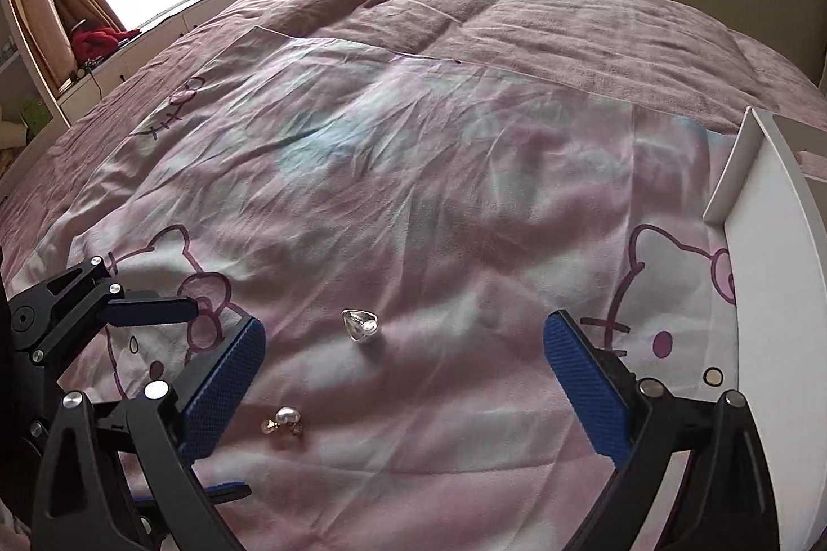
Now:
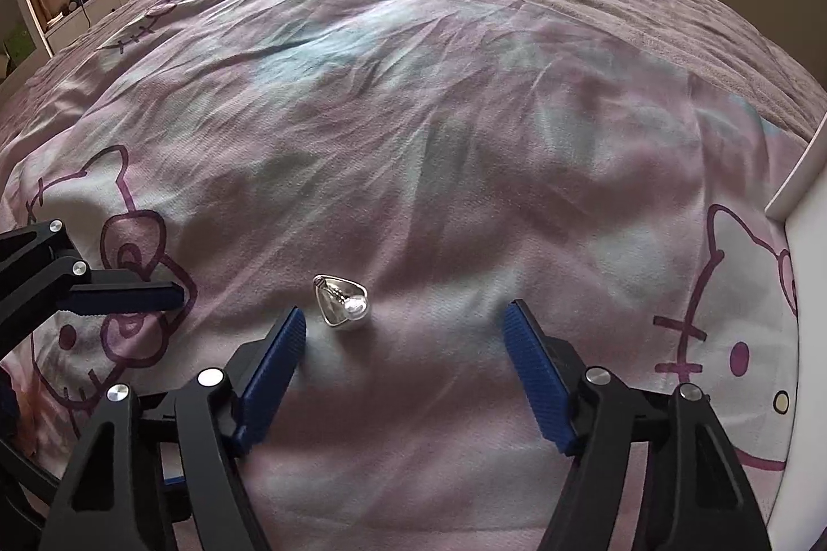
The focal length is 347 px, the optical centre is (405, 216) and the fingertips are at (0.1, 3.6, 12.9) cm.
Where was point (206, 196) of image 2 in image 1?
[260, 262]
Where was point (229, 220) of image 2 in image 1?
[280, 278]
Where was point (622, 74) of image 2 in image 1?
[569, 122]
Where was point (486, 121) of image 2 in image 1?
[451, 190]
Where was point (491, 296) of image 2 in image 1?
[460, 312]
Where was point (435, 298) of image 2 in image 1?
[423, 317]
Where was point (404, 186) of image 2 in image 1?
[397, 245]
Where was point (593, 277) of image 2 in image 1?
[531, 294]
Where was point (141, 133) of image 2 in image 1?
[195, 214]
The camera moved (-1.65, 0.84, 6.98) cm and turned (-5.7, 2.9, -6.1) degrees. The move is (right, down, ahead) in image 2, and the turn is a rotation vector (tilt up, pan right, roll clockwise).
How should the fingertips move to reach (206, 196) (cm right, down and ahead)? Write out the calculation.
Match in image 1: (260, 262)
Lens distortion: too large to triangulate
Depth ≈ 14.6 cm
Right of the camera ≈ -9.5 cm
Down from the camera ≈ -1.0 cm
Offset = (right, down, depth) − fingertips = (-9.5, -1.0, 14.6) − (0.1, 3.6, 12.9) = (-9.6, -4.6, 1.7) cm
Is that point where the fingertips would close? no
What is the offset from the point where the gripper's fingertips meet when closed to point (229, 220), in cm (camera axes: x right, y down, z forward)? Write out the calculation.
Match in image 1: (280, 278)
Lens distortion: too large to triangulate
Depth ≈ 14.1 cm
Right of the camera ≈ -7.9 cm
Down from the camera ≈ 0.2 cm
Offset = (right, down, depth) − fingertips = (-7.9, 0.2, 14.1) − (0.1, 3.6, 12.9) = (-8.0, -3.4, 1.2) cm
Is that point where the fingertips would close? no
